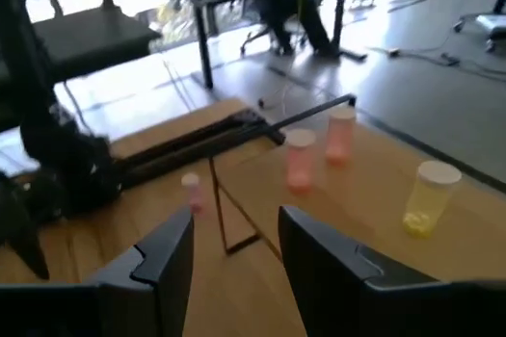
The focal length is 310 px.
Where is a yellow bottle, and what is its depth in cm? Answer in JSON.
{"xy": [429, 196], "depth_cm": 23.3}
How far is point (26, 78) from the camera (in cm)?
43.3
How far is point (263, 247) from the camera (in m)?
0.435
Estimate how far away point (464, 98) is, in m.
2.119
